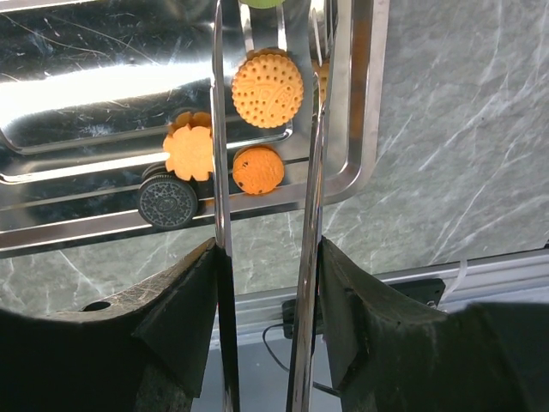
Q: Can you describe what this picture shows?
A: A gripper with long metal prongs is held over a shiny metal tray with several cookies on it, on a grey marbled surface.
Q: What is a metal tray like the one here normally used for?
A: Holding or serving food
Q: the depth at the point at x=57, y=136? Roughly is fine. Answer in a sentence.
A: In camera coordinates, the point at x=57, y=136 has a depth of 9 inches.
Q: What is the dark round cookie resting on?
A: The dark round cookie is on the metal tray.
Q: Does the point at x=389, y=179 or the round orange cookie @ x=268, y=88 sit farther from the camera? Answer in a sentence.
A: Checking the point at x=389, y=179 against the round orange cookie @ x=268, y=88, the farther from the camera turns out to be the point at x=389, y=179.
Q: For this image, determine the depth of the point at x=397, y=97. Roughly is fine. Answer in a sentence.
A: Along the camera's viewing axis, the point at x=397, y=97 is 10 inches out.
